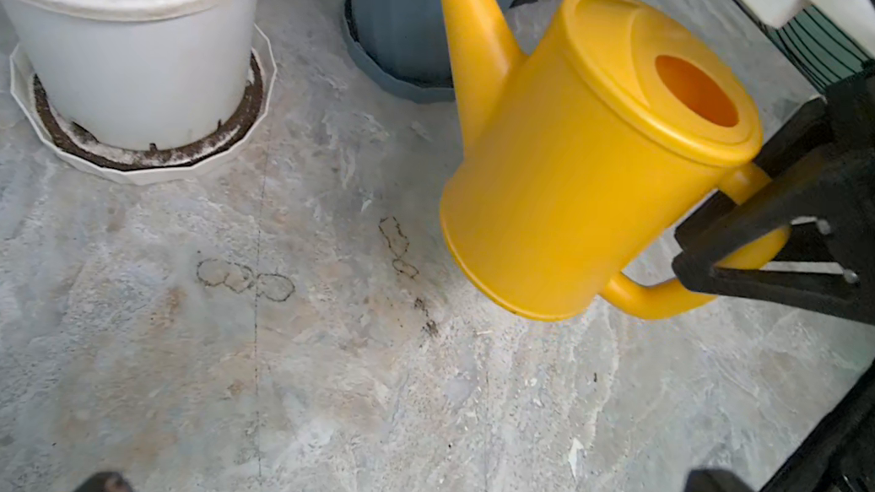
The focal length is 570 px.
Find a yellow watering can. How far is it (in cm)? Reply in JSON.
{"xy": [609, 127], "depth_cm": 20.7}
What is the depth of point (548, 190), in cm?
23.4
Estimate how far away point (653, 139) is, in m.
0.203
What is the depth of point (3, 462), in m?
0.281
